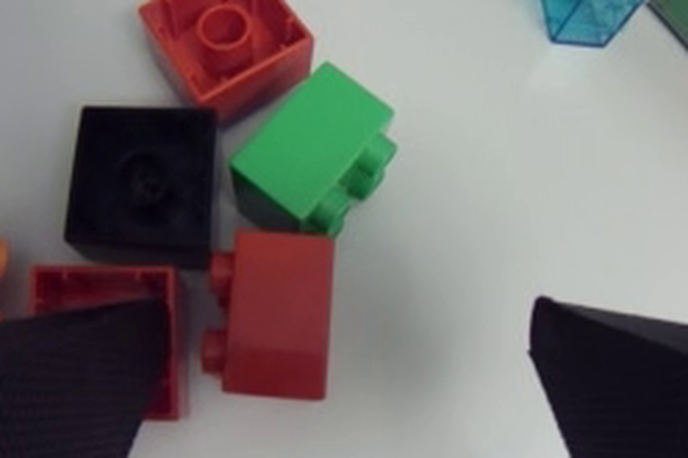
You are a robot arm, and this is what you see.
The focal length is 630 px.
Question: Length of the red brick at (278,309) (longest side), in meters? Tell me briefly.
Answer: The maximum extent of the red brick at (278,309) is roughly 0.031m.

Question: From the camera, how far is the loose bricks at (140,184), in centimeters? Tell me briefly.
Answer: Measured from the camera, the loose bricks at (140,184) is 13.2cm away.

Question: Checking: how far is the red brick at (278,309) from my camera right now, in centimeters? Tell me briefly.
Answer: Along the camera's viewing axis, the red brick at (278,309) is 11.4cm out.

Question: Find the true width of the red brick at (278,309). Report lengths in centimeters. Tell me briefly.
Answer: The red brick at (278,309) is approximately 1.9cm in width.

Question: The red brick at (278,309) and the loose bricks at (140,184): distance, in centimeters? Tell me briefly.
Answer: The 3D distance between the red brick at (278,309) and the loose bricks at (140,184) comes to 4.3cm.

